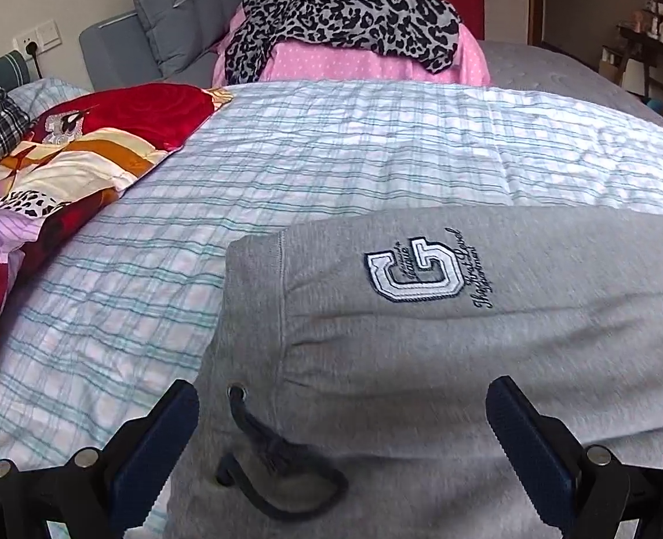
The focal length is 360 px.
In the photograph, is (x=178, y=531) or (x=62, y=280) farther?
(x=62, y=280)

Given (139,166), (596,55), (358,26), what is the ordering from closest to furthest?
(139,166)
(358,26)
(596,55)

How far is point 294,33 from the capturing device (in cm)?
77.3

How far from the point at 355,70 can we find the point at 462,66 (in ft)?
0.924

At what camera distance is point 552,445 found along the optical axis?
6.4 cm

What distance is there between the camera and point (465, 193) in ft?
1.103

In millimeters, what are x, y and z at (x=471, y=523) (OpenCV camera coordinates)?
(65, 118, 126)

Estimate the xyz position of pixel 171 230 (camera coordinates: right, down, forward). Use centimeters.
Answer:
(-15.2, -3.7, 31.3)

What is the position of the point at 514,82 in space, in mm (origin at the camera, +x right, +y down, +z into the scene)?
(752, -785, 1193)

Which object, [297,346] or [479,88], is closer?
[297,346]

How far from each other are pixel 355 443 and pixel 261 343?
80mm

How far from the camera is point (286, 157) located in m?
0.412

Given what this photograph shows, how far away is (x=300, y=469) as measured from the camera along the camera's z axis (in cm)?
15.2

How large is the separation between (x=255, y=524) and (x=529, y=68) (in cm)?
200.9

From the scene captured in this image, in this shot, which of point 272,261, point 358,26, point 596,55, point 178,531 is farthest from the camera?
point 596,55

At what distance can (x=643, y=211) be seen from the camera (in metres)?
0.302

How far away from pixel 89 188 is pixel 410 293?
0.339 metres

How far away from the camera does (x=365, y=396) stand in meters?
0.181

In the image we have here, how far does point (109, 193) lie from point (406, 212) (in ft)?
1.071

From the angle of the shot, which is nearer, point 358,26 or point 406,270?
point 406,270

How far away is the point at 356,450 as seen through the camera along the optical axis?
0.160 metres

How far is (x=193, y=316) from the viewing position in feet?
0.789
